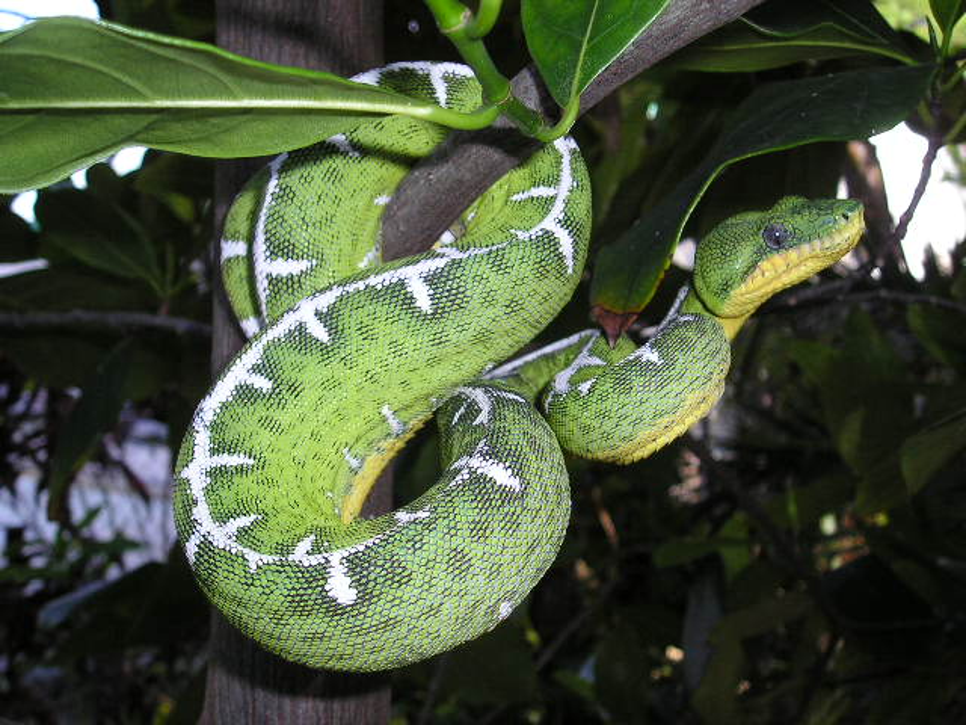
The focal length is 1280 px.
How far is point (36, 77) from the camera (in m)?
0.32
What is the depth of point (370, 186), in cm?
43.8
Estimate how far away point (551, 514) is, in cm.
39.2
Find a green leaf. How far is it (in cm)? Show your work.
Position in the image: (750, 139)
Edges: (590, 290), (932, 67)
Size in the image = sqrt((932 - 590)^2 + (290 - 67)^2) = 408 px
True size: about 13.0 cm
Distance from the camera = focal length * true size / size in the image = 1280 * 13.0 / 408 = 40.8 cm
